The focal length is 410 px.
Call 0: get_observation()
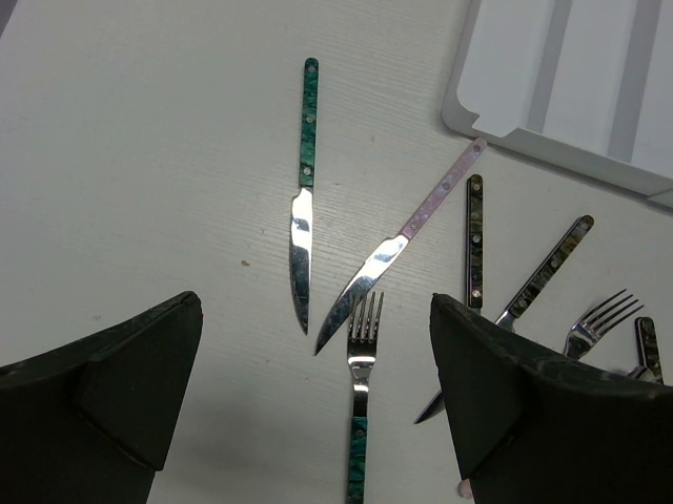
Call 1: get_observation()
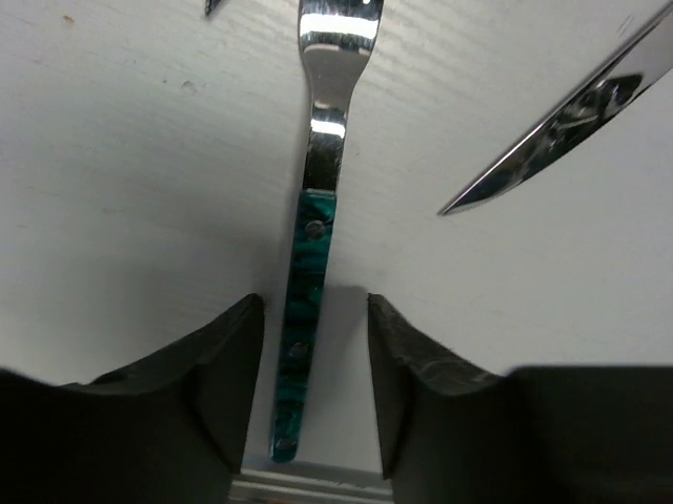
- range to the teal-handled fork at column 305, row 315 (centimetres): 15
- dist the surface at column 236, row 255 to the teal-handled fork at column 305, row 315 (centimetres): 3
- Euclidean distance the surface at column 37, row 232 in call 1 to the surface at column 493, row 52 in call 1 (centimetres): 16
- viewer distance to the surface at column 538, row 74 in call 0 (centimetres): 38
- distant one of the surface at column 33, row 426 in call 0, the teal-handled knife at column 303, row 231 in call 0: teal-handled knife at column 303, row 231 in call 0
